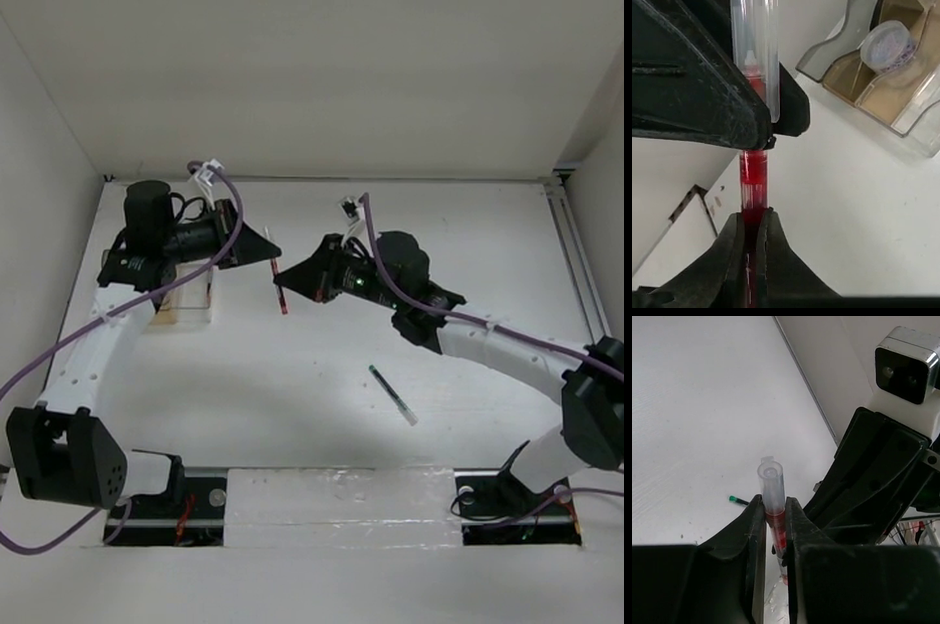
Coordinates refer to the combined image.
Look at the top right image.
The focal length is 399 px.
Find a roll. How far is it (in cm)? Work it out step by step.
Location: (890, 45)
Edges: (868, 67), (907, 28)
Size in the image = √((907 − 868)² + (67 − 28)²) = 55 px
Real size ≈ 5.9 cm
Distance from the camera = focal length × real size ÷ size in the image = 399 × 5.9 ÷ 55 = 42.8 cm
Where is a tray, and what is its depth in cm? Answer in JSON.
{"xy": [844, 40], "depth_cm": 54.3}
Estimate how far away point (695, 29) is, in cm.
12.5
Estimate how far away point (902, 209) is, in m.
0.415
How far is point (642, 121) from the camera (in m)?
0.153
